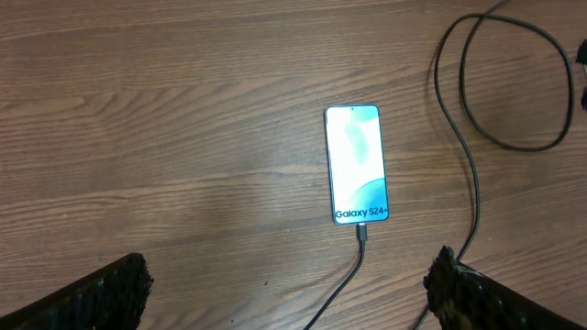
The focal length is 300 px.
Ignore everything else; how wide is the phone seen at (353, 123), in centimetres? approximately 7.4 centimetres
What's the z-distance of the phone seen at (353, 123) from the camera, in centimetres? approximately 40.2 centimetres
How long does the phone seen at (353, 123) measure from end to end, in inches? approximately 6.1 inches
